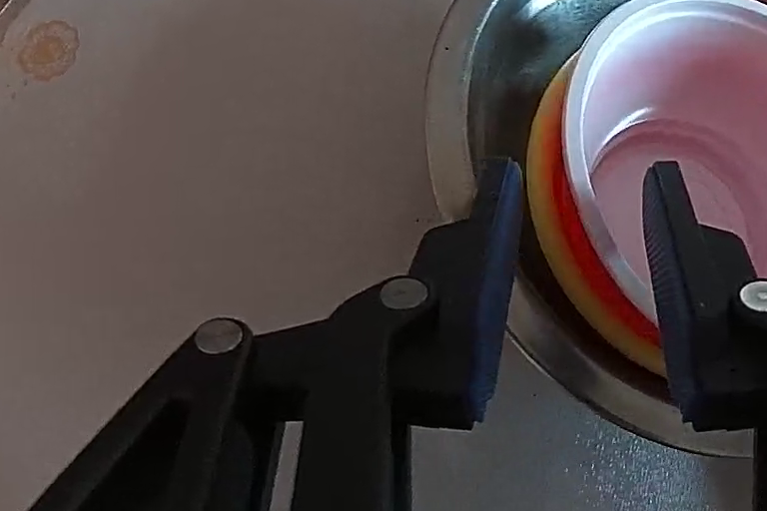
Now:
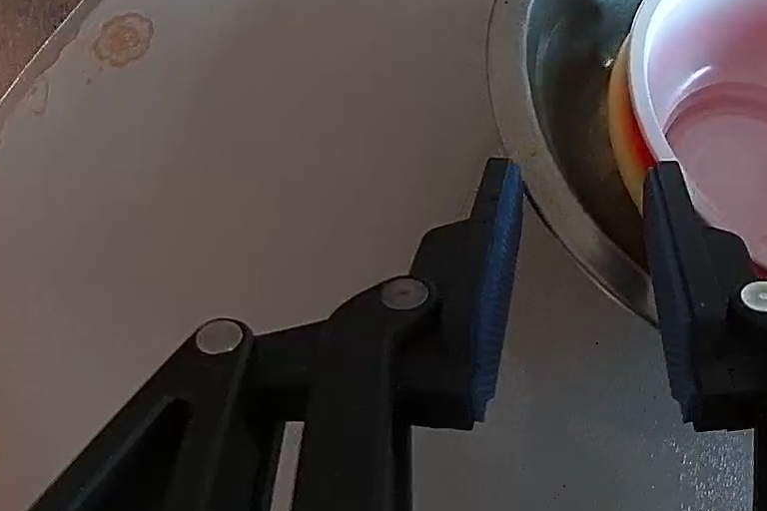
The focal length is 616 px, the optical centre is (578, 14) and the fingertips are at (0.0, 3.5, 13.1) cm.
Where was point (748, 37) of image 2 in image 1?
[692, 76]
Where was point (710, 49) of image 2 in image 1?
[653, 86]
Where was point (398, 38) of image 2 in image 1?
[334, 57]
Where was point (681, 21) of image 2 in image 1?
[626, 57]
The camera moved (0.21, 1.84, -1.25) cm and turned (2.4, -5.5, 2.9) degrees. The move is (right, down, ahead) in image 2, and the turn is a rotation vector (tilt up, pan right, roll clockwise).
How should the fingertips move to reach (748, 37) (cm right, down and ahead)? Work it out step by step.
Same point in image 1: (692, 76)
Lens distortion: small
Corrected for the turn = (692, 76) rotated by (-2.4, 5.5, -2.9) degrees = (759, 96)
Disparity in y = 96 − 37 = 59 px
Pixels from centre = 96 − 14 = 82 px
Depth = (focal length × move down − pixels from centre × move ahead) ÷ disparity = (616 × 1.84 − 82 × (-1.25)) ÷ 59 = (1133.44 − (-102.5)) ÷ 59 = 1235.94 ÷ 59 = 20.9 cm
Right of the camera ≈ 5.9 cm
Down from the camera ≈ 0.8 cm
Offset = (right, down, depth) − fingertips = (5.9, 0.8, 20.9) − (0.0, 3.5, 13.1) = (5.9, -2.7, 7.8) cm
If I closed now, would that point be between the fingertips? no
